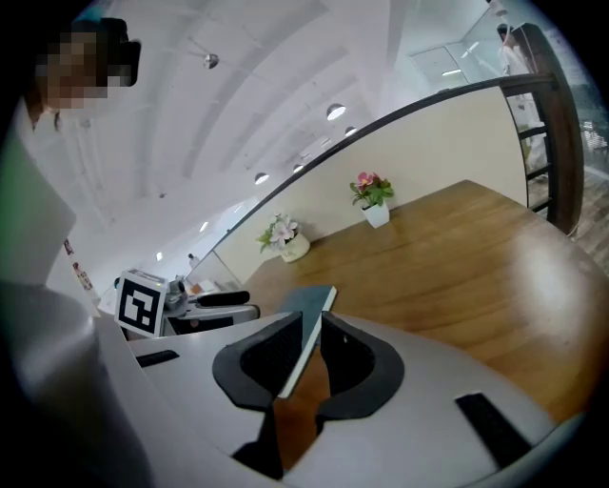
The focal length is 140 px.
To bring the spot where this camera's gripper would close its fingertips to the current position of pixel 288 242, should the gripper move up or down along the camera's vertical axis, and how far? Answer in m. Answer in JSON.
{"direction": "up", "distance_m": 0.047}

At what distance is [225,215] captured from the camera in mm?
4577

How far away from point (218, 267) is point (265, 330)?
4.521ft

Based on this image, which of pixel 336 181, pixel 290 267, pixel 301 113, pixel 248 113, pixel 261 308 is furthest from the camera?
pixel 301 113

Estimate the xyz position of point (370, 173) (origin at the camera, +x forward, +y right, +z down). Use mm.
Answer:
(419, 191, -216)

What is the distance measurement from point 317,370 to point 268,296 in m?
0.307

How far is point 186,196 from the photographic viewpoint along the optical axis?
10.900ft

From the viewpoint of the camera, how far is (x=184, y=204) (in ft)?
10.814

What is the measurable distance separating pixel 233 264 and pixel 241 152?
179.82 inches

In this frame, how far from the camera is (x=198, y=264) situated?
54.57 inches

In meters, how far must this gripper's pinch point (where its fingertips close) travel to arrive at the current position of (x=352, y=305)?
0.155

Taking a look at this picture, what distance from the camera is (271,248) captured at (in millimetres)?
544

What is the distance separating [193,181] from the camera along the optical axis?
3493 mm

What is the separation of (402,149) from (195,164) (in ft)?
15.643

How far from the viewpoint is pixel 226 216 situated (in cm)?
460.7

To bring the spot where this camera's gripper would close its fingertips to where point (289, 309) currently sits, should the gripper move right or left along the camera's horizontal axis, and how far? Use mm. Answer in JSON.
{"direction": "left", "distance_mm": 40}

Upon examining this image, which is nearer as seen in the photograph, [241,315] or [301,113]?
[241,315]

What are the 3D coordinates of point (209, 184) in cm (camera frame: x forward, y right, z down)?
(400.0, -337.0, -187.7)

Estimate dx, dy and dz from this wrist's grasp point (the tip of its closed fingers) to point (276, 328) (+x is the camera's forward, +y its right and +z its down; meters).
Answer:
(-0.026, -0.015, 0.002)

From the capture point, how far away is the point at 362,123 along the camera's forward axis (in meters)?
3.745

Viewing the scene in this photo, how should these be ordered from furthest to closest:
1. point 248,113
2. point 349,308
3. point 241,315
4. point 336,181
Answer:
1. point 248,113
2. point 336,181
3. point 349,308
4. point 241,315

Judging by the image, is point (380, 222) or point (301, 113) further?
point (301, 113)

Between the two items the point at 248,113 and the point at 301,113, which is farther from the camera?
the point at 301,113

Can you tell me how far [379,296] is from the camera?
21.1cm

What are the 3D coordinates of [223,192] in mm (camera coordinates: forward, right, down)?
(4152, -2902, -1609)

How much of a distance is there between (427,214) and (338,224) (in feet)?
1.029

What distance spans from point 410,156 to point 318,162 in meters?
0.301
